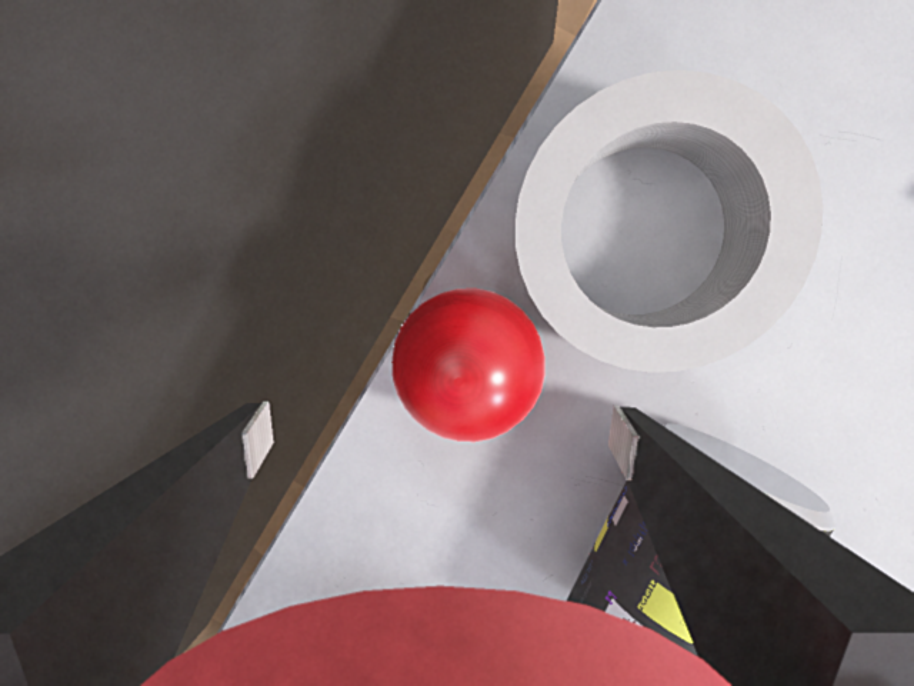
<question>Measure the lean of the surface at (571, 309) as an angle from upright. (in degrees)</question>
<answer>90</answer>
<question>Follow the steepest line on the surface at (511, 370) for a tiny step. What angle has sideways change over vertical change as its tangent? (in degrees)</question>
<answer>53</answer>
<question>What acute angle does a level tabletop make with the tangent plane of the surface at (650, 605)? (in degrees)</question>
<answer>34</answer>
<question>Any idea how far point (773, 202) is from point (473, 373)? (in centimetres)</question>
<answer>13</answer>
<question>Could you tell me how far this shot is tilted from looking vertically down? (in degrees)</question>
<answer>12</answer>
